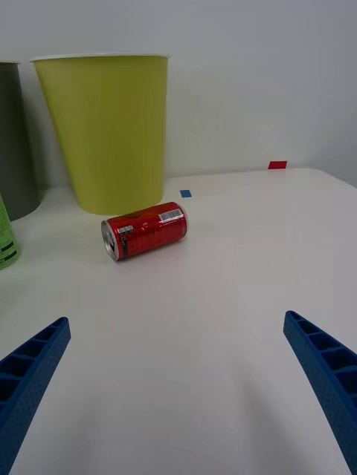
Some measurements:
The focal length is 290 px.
Query: How broad is the light green bin?
Options: 118 mm | 173 mm
Result: 173 mm
Query: Find the true width of the red can.
Options: 34 mm | 21 mm | 87 mm | 54 mm
Result: 54 mm
Query: what depth is the light green bin at
Options: 414 mm | 270 mm
Result: 414 mm
Query: distance camera the red can
Options: 358 mm | 529 mm | 784 mm
Result: 358 mm
Query: The length of the red can is what?
Options: 113 mm | 74 mm
Result: 113 mm
